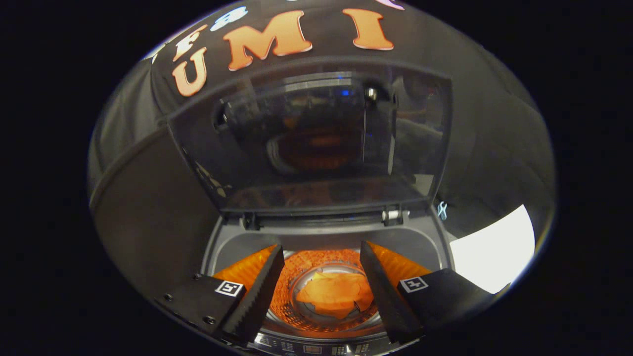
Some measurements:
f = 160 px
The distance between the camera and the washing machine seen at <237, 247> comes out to 0.245 m.
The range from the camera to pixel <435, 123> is 0.167 m.
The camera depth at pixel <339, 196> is 0.246 m.
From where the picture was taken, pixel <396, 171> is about 0.216 m away.
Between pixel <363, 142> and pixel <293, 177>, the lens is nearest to pixel <363, 142>.
